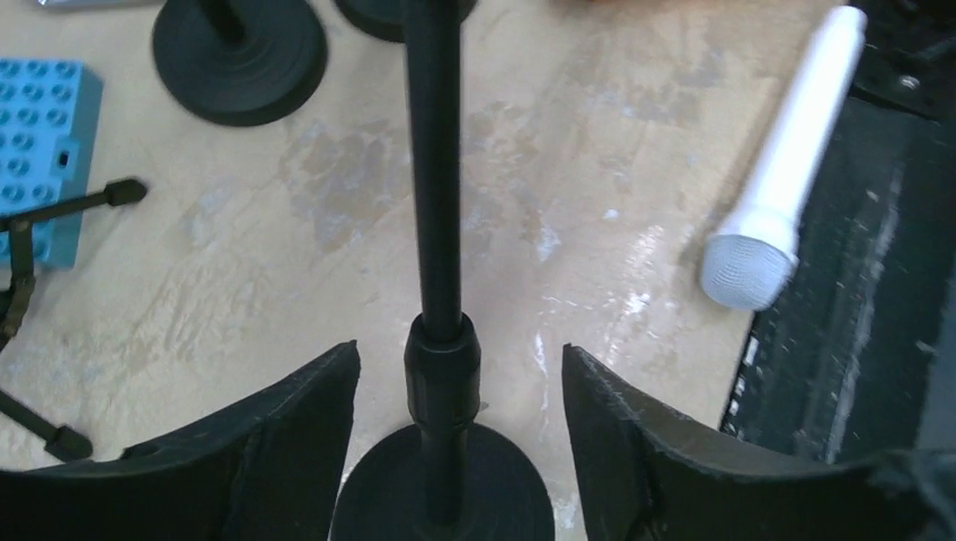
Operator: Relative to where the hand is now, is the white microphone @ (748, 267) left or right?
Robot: right
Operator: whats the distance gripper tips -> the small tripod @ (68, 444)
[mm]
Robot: ~247 mm
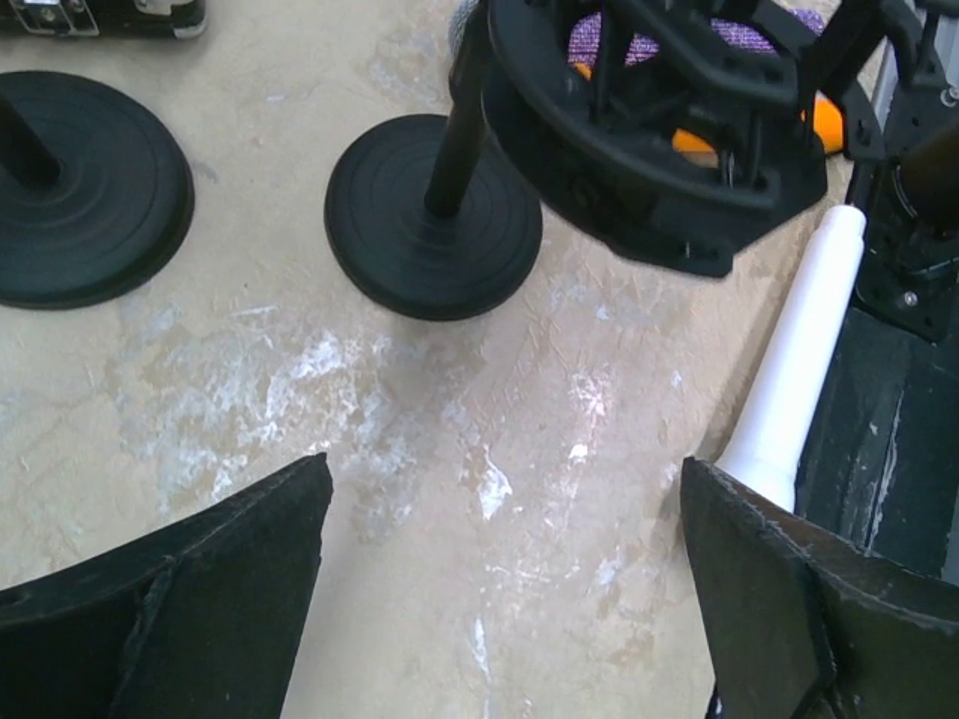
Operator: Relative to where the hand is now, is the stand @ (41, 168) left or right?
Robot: left
